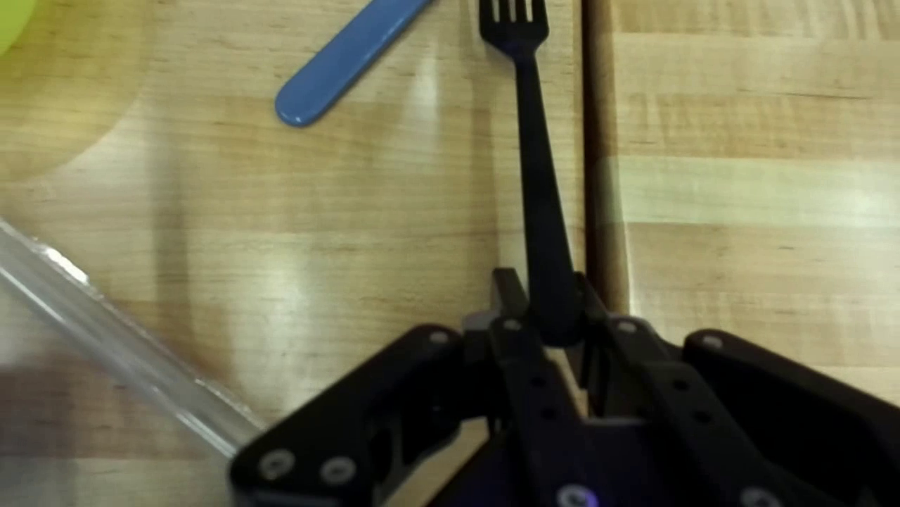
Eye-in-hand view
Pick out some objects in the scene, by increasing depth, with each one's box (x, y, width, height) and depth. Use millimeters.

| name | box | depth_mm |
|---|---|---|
| clear plastic tube | [0, 218, 265, 240] | 181 |
| blue plastic utensil | [275, 0, 156, 126] | 194 |

